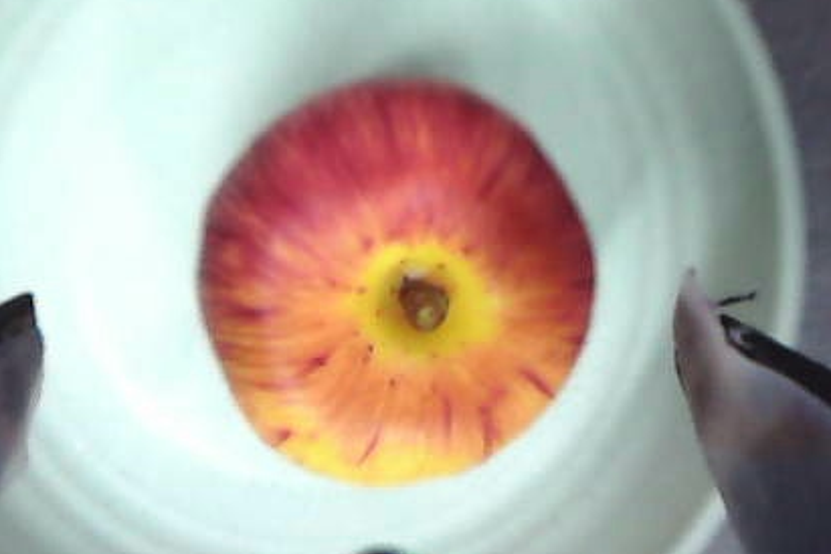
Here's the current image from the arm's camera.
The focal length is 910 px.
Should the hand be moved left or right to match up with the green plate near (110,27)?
left
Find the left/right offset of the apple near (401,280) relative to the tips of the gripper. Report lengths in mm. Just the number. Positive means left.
-5
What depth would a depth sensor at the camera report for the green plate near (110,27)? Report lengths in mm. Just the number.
209
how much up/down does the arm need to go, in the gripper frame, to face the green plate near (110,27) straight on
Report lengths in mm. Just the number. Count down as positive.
-22
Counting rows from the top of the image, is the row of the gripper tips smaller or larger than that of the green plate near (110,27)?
larger
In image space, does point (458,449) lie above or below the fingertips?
below
